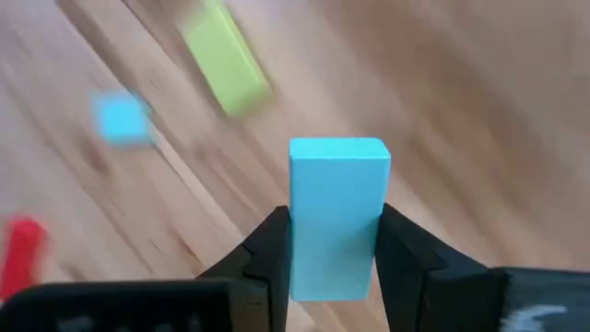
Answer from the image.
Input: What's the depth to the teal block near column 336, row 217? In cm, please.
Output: 9.3
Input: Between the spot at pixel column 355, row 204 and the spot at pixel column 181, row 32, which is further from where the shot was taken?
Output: spot at pixel column 181, row 32
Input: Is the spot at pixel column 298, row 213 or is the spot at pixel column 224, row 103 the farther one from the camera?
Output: spot at pixel column 224, row 103
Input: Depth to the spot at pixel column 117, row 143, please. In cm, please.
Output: 23.0
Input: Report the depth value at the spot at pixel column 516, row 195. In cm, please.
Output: 15.0
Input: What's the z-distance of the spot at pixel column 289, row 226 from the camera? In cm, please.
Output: 9.4
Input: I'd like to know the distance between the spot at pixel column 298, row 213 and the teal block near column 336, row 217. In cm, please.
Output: 1.2
